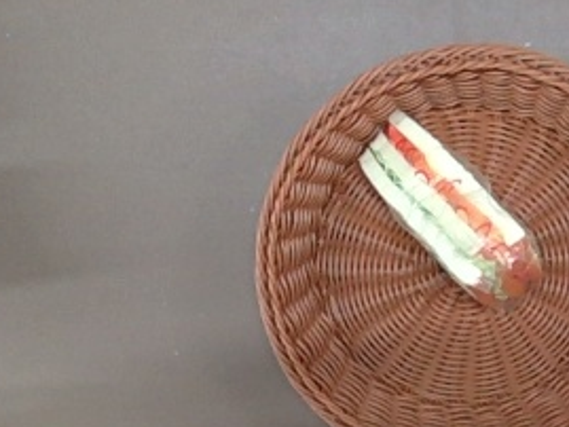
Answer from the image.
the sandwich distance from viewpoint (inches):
19.4
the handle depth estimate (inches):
Not visible
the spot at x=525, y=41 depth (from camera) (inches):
22.8
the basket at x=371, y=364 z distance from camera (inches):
23.7
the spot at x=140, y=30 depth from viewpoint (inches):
24.6
